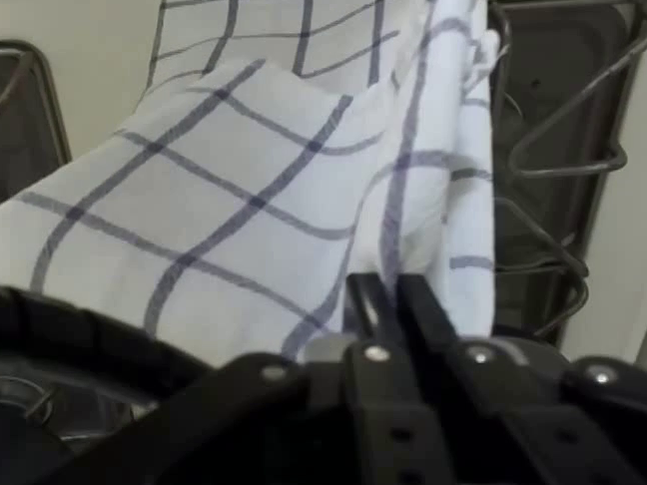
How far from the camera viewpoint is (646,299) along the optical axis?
0.657 m

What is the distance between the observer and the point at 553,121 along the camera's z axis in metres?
0.535

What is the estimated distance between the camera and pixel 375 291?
15.7 cm

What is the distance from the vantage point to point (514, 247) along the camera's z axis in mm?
612

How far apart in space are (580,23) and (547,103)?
5.7cm

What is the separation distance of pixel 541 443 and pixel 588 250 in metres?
0.550

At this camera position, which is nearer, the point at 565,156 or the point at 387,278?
the point at 387,278

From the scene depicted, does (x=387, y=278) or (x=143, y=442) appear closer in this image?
(x=143, y=442)

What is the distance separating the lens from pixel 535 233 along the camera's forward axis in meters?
0.593

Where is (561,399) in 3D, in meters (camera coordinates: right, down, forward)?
(0.038, 0.026, 0.123)

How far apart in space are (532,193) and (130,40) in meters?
0.321

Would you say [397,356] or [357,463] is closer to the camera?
[357,463]

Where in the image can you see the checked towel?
[219,211]

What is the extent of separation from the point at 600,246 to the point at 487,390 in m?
0.533

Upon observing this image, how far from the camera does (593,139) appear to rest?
553 millimetres

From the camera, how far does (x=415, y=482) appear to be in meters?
0.089

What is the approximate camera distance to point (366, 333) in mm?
144

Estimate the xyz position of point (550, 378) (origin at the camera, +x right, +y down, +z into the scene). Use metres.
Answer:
(0.038, 0.023, 0.128)
